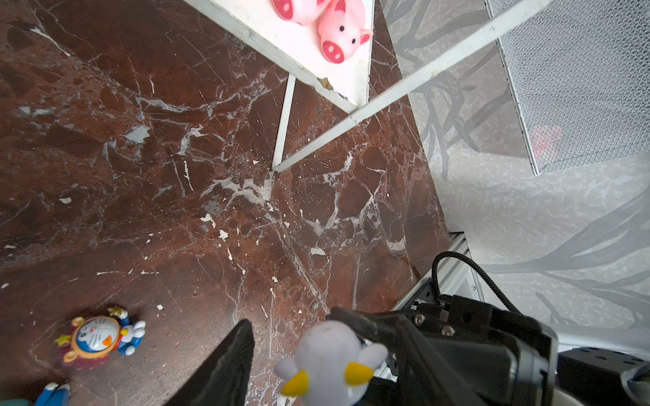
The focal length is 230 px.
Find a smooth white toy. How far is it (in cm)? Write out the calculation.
Pixel: (328, 371)
Opposite edges: (297, 348), (365, 389)
Apparent size = √((365 - 297)² + (389 - 348)²) = 79 px
True size ≈ 2.7 cm
Distance = focal length × true size / apparent size = 230 × 2.7 / 79 = 7.9 cm
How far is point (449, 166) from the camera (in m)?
0.62
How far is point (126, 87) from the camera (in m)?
0.23
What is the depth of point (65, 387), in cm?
16.9
